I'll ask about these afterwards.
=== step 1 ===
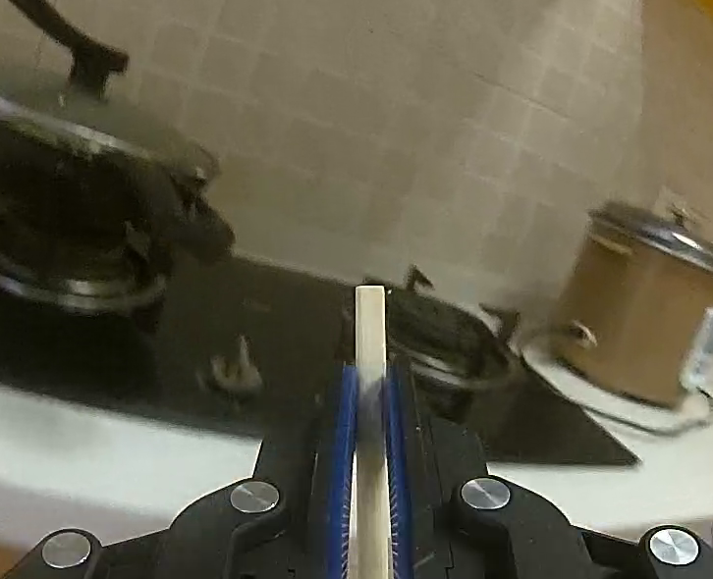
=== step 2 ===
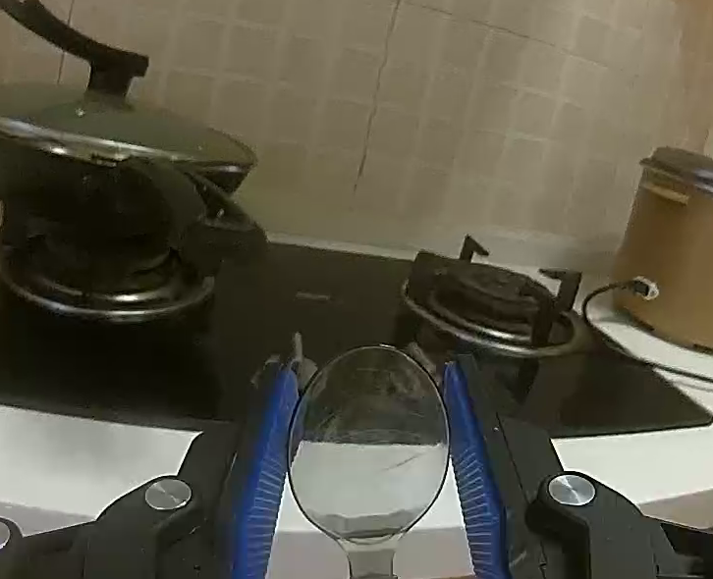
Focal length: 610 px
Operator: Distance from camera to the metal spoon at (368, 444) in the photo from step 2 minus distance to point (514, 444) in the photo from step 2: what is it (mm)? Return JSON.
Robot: {"result_mm": 35}
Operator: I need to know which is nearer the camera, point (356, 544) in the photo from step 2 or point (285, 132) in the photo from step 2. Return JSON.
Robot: {"result": "point (356, 544) in the photo from step 2"}
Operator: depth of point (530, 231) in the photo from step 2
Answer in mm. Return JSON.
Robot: {"result_mm": 983}
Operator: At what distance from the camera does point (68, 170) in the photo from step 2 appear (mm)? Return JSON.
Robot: {"result_mm": 394}
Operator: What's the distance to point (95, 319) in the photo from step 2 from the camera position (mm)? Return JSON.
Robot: {"result_mm": 475}
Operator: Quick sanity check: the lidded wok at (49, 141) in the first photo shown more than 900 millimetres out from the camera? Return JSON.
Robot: {"result": false}
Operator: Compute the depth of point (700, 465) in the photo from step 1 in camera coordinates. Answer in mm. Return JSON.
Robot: {"result_mm": 621}
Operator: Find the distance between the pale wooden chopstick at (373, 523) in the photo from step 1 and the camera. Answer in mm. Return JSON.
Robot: {"result_mm": 125}
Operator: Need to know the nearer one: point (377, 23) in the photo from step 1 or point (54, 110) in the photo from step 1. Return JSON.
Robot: {"result": "point (54, 110) in the photo from step 1"}
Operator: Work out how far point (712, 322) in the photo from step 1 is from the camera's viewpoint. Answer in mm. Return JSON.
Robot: {"result_mm": 738}
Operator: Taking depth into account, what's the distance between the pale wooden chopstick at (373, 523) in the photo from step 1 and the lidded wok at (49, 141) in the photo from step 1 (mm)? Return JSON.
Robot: {"result_mm": 379}
